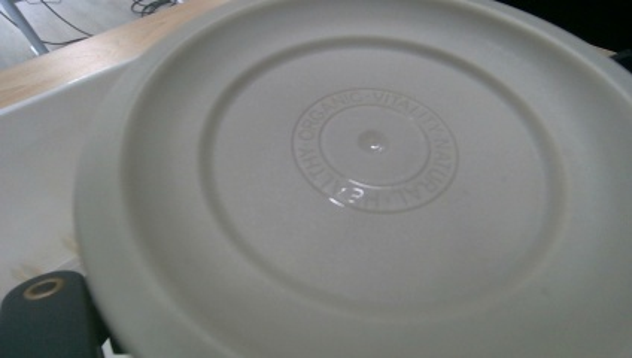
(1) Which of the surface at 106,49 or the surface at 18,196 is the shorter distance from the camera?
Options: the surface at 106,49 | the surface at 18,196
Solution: the surface at 18,196
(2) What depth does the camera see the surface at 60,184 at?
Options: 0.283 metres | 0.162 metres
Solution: 0.162 metres
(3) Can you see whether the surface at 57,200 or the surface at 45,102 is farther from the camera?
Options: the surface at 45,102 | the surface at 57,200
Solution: the surface at 57,200
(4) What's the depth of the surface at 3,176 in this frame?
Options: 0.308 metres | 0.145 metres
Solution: 0.145 metres
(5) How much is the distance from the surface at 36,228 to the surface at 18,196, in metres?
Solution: 0.022 metres
